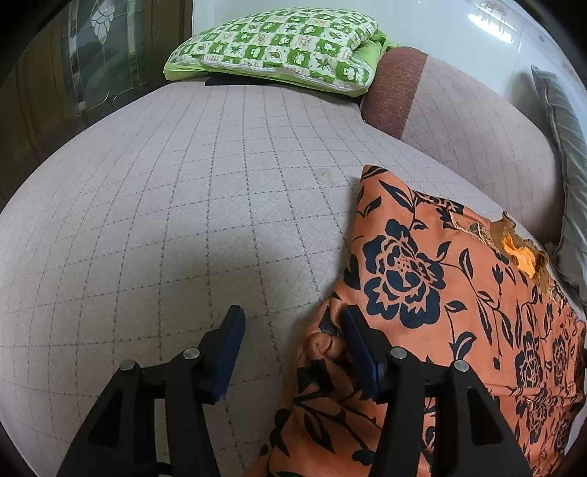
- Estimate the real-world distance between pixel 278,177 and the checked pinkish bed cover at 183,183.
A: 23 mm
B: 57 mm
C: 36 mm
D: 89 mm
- D
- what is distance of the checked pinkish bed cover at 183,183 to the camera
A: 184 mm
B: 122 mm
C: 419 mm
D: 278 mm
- A
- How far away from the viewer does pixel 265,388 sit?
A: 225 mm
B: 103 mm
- B
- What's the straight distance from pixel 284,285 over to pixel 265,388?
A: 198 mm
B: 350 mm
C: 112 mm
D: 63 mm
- D
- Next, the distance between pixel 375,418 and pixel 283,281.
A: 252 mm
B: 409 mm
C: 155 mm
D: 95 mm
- D
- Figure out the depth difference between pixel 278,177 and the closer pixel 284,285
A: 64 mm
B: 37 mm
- A
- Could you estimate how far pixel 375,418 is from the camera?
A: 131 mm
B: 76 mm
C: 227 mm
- B
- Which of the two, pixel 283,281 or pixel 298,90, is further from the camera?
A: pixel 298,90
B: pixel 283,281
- A
